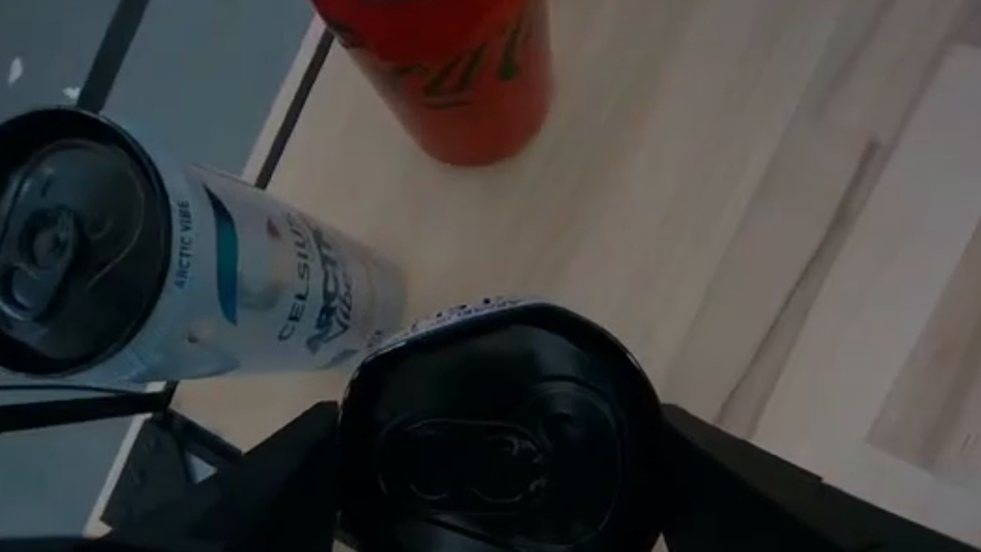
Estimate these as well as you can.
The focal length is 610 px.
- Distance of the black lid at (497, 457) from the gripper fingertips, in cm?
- 1.1 cm
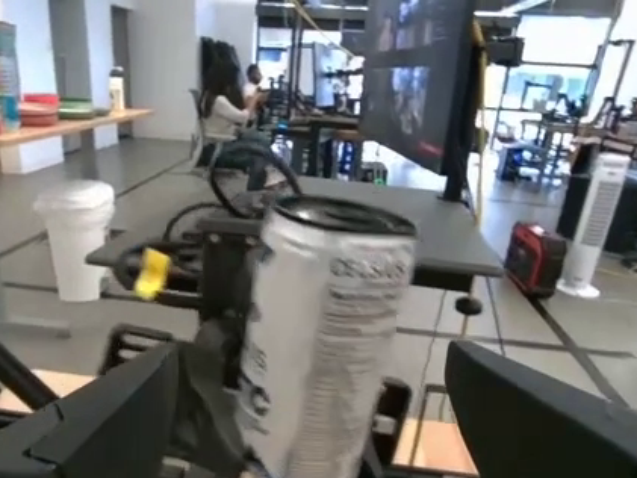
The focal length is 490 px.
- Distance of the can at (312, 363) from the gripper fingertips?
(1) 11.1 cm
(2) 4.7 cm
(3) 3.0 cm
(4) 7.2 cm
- 4
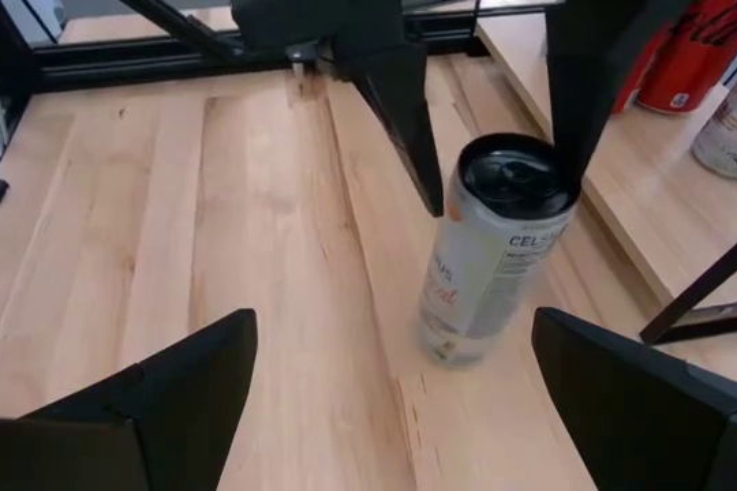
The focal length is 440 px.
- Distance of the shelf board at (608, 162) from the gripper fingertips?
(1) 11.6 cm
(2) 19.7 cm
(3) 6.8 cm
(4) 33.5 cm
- 4
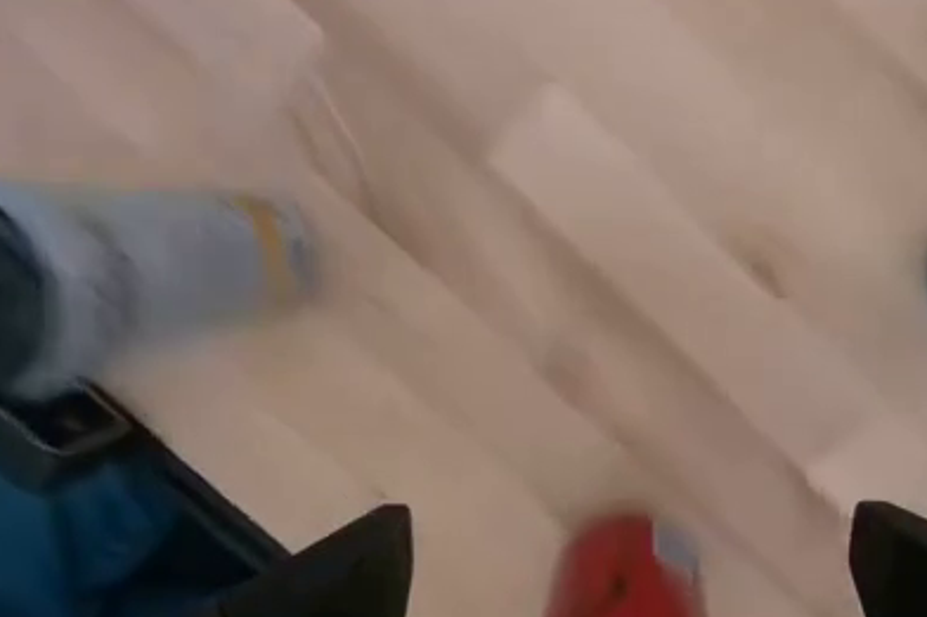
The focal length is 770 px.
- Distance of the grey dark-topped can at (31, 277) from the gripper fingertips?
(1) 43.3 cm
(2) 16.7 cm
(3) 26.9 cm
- 2
